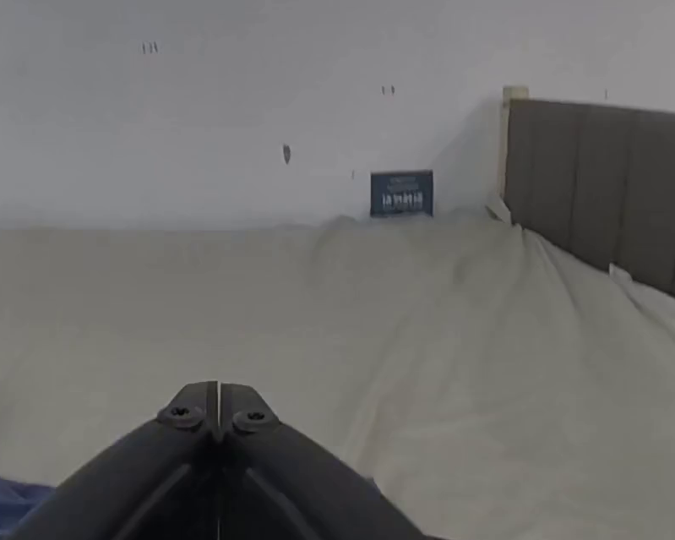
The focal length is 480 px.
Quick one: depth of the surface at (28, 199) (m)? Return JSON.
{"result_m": 1.095}
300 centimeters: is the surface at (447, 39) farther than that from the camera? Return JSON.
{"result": false}
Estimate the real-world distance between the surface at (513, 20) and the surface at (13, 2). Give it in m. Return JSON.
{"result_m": 1.374}
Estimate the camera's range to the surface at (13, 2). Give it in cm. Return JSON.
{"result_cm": 89.8}
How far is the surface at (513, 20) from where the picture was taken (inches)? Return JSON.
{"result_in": 46.5}
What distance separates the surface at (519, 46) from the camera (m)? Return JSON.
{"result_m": 1.209}
